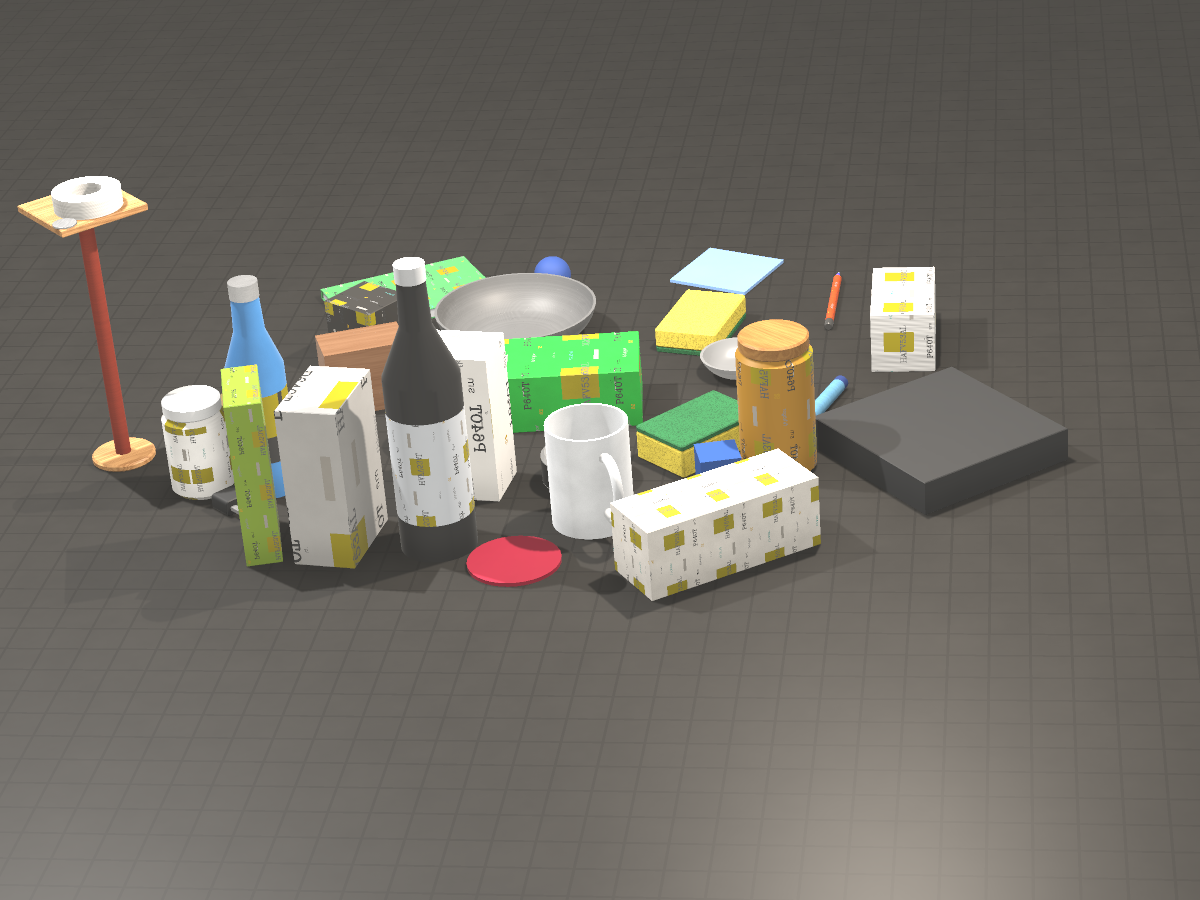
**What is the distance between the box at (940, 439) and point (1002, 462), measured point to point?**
0.07 m.

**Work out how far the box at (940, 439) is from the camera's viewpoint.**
2.81 m.

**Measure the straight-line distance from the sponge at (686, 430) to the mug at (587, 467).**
0.18 m.

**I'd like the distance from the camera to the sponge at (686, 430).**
2.87 m.

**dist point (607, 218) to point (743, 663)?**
1.06 m.

